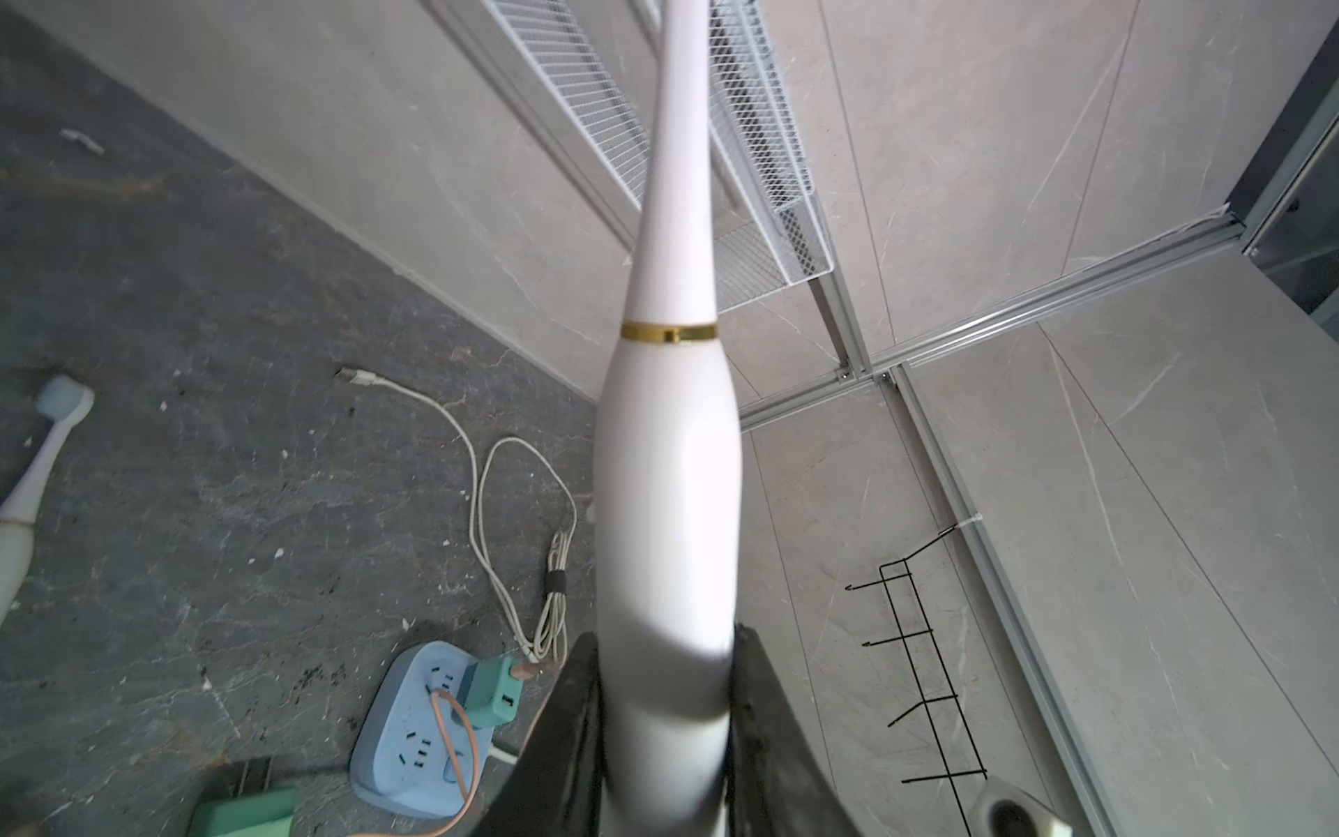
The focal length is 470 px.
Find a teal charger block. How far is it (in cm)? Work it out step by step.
Location: (490, 690)
Edges: (464, 697), (522, 686)
Span in pixels = √((522 - 464)² + (697 - 686)²) = 59 px
Physical span ≈ 4.4 cm
Distance from the camera = focal length × physical span / span in pixels = 470 × 4.4 / 59 = 35.1 cm
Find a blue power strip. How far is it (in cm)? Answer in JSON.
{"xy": [402, 777], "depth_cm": 32.1}
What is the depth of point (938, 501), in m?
0.717
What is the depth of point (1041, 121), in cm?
49.7
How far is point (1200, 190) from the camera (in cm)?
61.3
